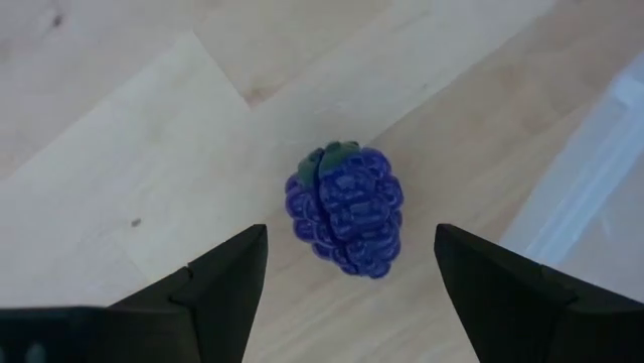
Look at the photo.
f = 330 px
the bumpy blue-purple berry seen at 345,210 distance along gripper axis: 14mm
